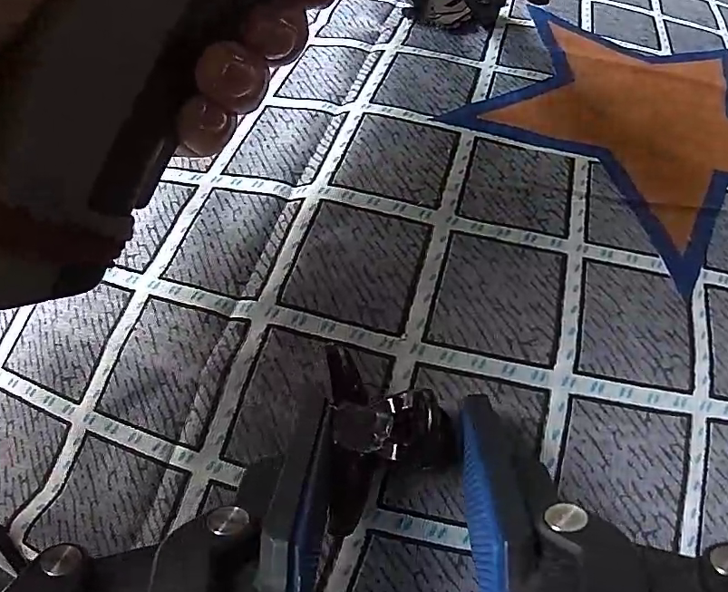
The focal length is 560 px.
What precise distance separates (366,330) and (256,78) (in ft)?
0.223

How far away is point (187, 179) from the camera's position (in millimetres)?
179

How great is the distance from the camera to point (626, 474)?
4.65 inches

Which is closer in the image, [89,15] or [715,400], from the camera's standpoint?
[89,15]

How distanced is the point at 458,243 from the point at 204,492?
9.5 centimetres

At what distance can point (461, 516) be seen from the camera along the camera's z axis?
4.63 inches

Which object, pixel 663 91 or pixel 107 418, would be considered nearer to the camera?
pixel 107 418

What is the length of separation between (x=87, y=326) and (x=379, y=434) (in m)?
0.092

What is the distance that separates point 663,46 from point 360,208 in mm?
173

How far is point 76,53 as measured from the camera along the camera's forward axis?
0.079 meters

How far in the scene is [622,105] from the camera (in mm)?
188

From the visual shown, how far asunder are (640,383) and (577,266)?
0.127 feet

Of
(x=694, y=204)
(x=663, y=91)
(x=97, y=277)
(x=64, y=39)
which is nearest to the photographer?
(x=64, y=39)

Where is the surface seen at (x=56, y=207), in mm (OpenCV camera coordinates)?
(-53, -15, 85)

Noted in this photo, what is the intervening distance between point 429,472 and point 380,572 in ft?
0.085

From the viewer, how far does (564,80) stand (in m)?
0.198

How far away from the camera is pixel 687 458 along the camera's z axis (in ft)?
0.386

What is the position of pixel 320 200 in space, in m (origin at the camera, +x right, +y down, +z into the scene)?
(-0.013, -0.029, 0.166)

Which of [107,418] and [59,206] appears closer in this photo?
[59,206]

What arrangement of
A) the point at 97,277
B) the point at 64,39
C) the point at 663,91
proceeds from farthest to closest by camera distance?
the point at 663,91 > the point at 97,277 > the point at 64,39

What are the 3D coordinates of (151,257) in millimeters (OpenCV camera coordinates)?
(-64, -11, 161)

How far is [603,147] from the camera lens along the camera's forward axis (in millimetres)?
176

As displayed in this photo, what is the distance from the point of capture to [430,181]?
6.68 inches
